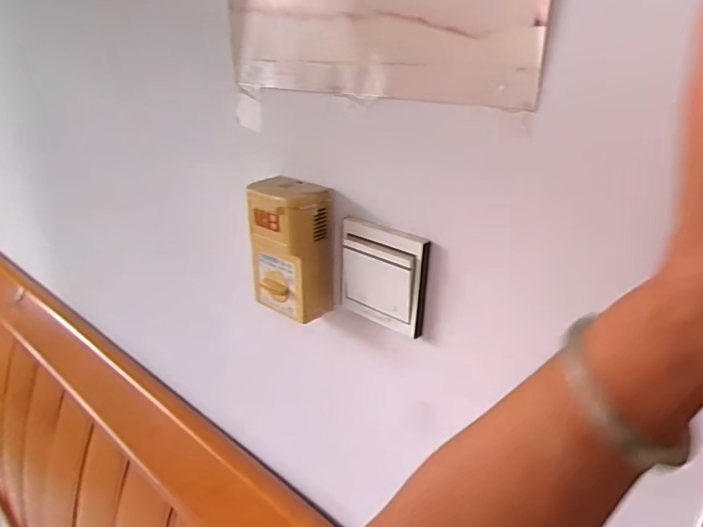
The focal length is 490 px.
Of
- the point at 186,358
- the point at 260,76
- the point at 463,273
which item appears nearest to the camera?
the point at 463,273

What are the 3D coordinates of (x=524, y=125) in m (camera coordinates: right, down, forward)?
(0.111, -0.089, 0.314)

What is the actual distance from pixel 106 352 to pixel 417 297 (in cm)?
66.3

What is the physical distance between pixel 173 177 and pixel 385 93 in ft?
4.166

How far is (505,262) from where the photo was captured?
0.352 m

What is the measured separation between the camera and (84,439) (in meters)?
0.889

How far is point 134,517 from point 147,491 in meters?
0.074

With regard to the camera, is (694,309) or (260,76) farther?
(260,76)

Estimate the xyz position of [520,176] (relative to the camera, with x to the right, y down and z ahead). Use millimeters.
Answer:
(113, -58, 328)

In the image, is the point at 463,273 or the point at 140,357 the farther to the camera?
the point at 140,357

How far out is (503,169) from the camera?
1.094ft

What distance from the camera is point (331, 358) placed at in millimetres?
922

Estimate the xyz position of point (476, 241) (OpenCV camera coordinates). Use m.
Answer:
(0.092, -0.017, 0.364)

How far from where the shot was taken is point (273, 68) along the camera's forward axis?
436 millimetres

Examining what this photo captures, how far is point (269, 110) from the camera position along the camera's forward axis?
18.23 inches

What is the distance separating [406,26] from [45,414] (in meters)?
1.066

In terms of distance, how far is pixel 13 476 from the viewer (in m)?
1.147

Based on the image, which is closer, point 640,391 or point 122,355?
point 640,391

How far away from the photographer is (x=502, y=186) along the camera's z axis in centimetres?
33.8

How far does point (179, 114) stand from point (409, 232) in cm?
122.1

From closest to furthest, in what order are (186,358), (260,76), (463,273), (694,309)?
(694,309) < (463,273) < (260,76) < (186,358)

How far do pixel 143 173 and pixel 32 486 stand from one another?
31.84 inches

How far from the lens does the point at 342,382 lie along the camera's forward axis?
3.040 ft
